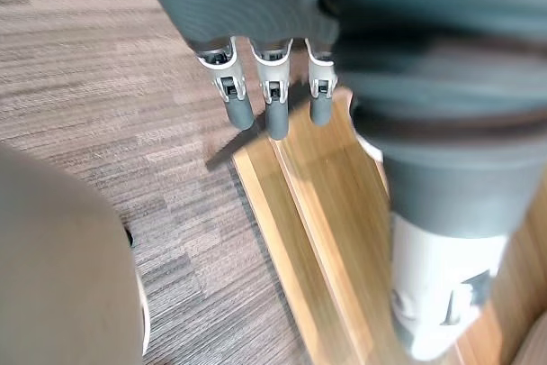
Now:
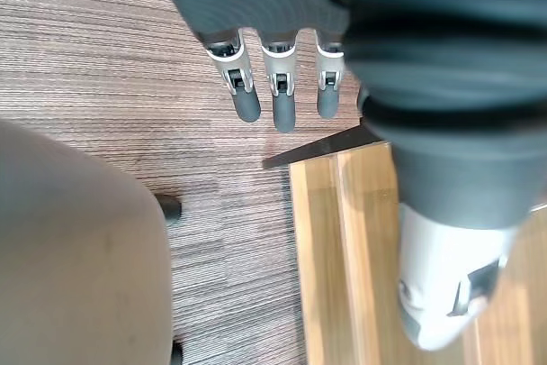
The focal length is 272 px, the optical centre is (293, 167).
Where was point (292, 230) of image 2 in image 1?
[256, 222]
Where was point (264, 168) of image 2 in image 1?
[209, 170]
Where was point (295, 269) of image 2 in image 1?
[269, 259]
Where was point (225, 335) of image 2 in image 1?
[216, 346]
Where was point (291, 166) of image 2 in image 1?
[235, 161]
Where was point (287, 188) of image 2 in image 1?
[239, 184]
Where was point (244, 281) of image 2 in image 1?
[221, 287]
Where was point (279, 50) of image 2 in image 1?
moved
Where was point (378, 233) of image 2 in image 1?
[329, 199]
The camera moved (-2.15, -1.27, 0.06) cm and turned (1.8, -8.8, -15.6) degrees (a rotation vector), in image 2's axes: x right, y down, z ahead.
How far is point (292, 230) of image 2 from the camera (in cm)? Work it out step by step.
Match in image 1: (256, 222)
Lens distortion: small
Without the rotation = (256, 222) rotated by (-1.8, 8.8, 15.6) degrees = (283, 224)
Disparity in x = 283 - 292 = -9 px, too small to triangulate
Depth by eye ≈ 62.1 cm
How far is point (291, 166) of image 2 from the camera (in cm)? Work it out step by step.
Match in image 1: (235, 161)
Lens distortion: small
Without the rotation = (235, 161) rotated by (-1.8, 8.8, 15.6) degrees = (280, 160)
Disparity in x = 280 - 291 = -11 px
Pixels from centre = 280 - 293 = -13 px
Depth = (focal length * move right - pixels from centre * move ahead) / disparity = (272 * (-2.15) - (-13) * 0.06) / (-11) = (-584.8 - (-0.78)) / (-11) = -584.02 / (-11) = 53.1 cm
